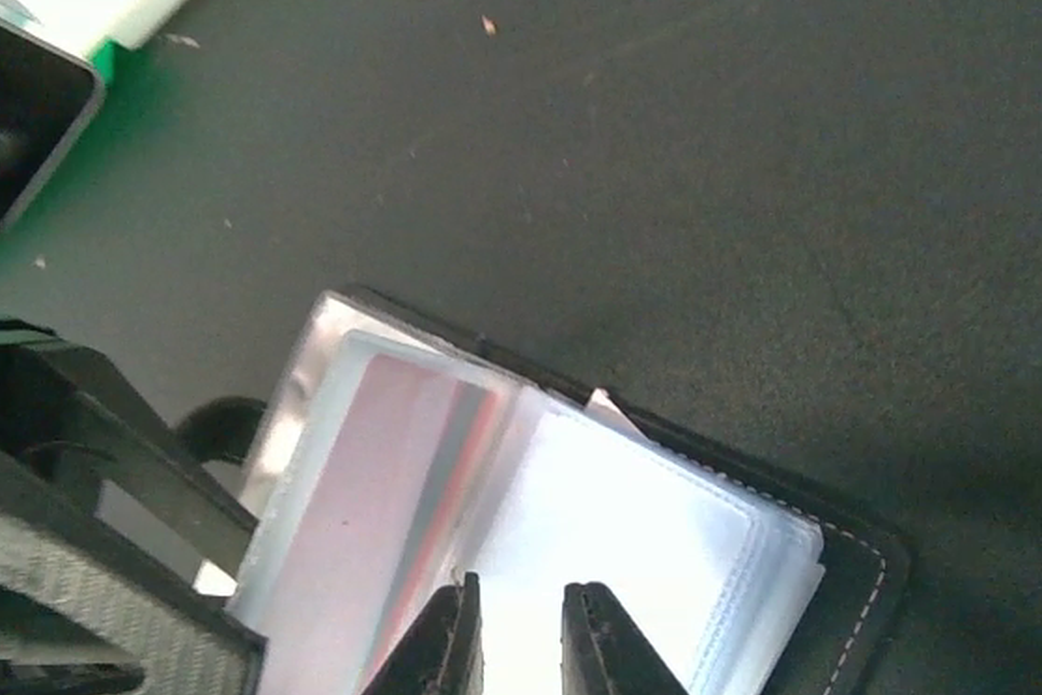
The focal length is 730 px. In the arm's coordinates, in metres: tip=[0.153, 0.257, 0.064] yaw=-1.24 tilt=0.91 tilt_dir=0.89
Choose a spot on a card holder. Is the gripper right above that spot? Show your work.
Card holder: at (813, 690)
Going straight down, the gripper lands at: (662, 613)
Error right in the image ≈ 0.023 m
Error up in the image ≈ -0.012 m
Image right, in the arm's axes = (cos(yaw), sin(yaw)) = (cos(-1.24), sin(-1.24)) = (0.325, -0.946)
Image up, in the arm's axes = (-sin(yaw), cos(yaw)) = (0.946, 0.325)
Move = error right × image right + error up × image up = 0.023 × (0.325, -0.946) + (-0.012) × (0.946, 0.325) = (-0.004, -0.026) m
New position = tip + move = (0.153, 0.257) + (-0.004, -0.026) = (0.149, 0.231) m
Distance to move = √((-0.004)² + (-0.026)²) = 0.026 m
Lined up (within 0.02 m)? 0.026 ≥ 0.02, so no
